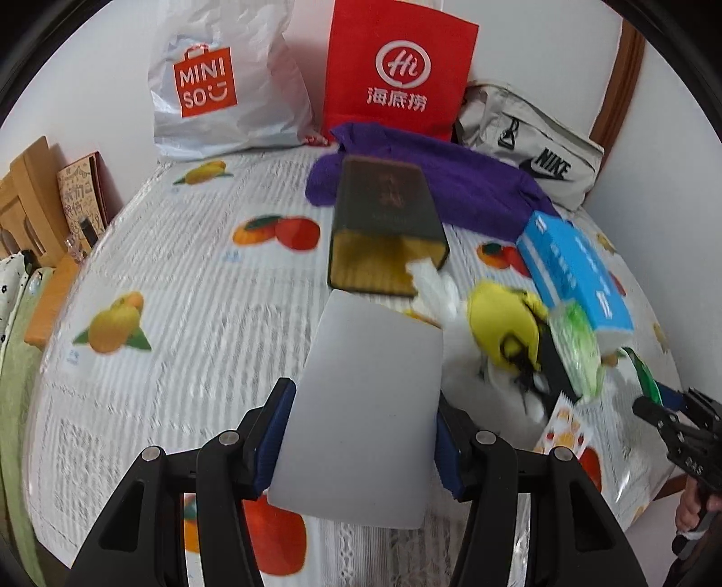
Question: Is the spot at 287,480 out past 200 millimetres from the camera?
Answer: No

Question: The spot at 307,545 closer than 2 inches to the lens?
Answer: No

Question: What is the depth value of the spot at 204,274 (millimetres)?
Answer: About 206 millimetres

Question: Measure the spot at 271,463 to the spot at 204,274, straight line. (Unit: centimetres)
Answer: About 18.3 centimetres

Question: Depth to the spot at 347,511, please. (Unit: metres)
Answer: About 0.074 metres

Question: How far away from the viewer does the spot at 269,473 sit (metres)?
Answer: About 0.074 metres

